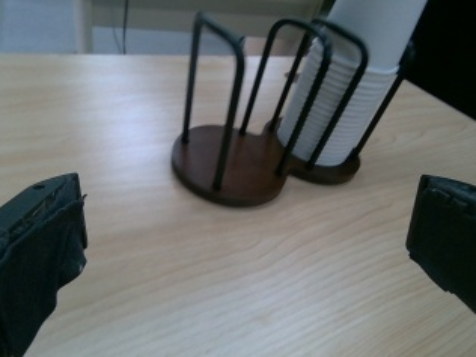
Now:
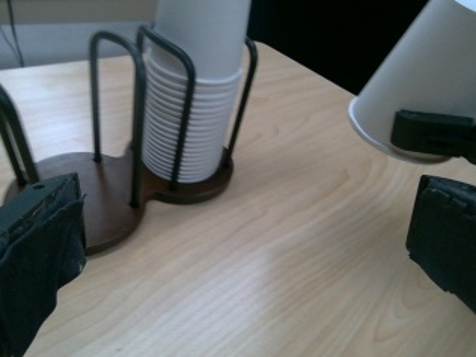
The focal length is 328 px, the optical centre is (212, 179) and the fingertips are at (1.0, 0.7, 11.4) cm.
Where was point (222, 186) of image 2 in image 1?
[350, 175]
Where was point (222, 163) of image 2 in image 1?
[351, 155]
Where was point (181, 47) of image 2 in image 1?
[357, 37]
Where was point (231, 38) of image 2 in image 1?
[402, 34]
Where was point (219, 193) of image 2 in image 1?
[346, 181]
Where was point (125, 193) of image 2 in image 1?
[269, 164]
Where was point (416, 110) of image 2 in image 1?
out of view
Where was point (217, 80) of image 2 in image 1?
[381, 71]
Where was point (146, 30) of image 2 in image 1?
[325, 21]
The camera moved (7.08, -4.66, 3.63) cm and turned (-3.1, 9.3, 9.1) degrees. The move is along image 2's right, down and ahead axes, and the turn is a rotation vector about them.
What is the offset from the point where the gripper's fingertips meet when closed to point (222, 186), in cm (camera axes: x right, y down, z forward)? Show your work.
In image 1: (350, 175)
Lens distortion: small
Corrected for the turn = (350, 175) rotated by (3.1, -9.3, -9.1) degrees = (288, 141)
Parallax in x = 288 - 222 = 66 px
Pixels from centre = 288 - 212 = 76 px
Depth = (focal length * move right - pixels from centre * move ahead) / parallax = (328 * 7.08 - 76 * 3.63) / 66 = (2322.24 - 275.88) / 66 = 2046.36 / 66 = 31.0 cm
Right of the camera = (x - centre x) * depth / focal length = (222 - 212) * 31.0 / 328 = 0.9 cm
Down from the camera = (y - centre y) * depth / focal length = (186 - 179) * 31.0 / 328 = 0.7 cm
From the fingertips = (right, down, depth) - fingertips = (0.9, 0.7, 31.0) - (1.0, 0.7, 11.4) = (-0.1, 0.0, 19.6) cm
Between the fingers? no
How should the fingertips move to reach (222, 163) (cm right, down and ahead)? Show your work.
In image 1: (351, 155)
Lens distortion: small
Corrected for the turn = (351, 155) rotated by (3.1, -9.3, -9.1) degrees = (286, 122)
Parallax in x = 286 - 222 = 64 px
Pixels from centre = 286 - 212 = 74 px
Depth = (focal length * move right - pixels from centre * move ahead) / parallax = (328 * 7.08 - 74 * 3.63) / 64 = (2322.24 - 268.62) / 64 = 2053.62 / 64 = 32.1 cm
Right of the camera = (x - centre x) * depth / focal length = (222 - 212) * 32.1 / 328 = 1.0 cm
Down from the camera = (y - centre y) * depth / focal length = (163 - 179) * 32.1 / 328 = -1.6 cm
From the fingertips = (right, down, depth) - fingertips = (1.0, -1.6, 32.1) - (1.0, 0.7, 11.4) = (0.0, -2.3, 20.7) cm
Between the fingers? no
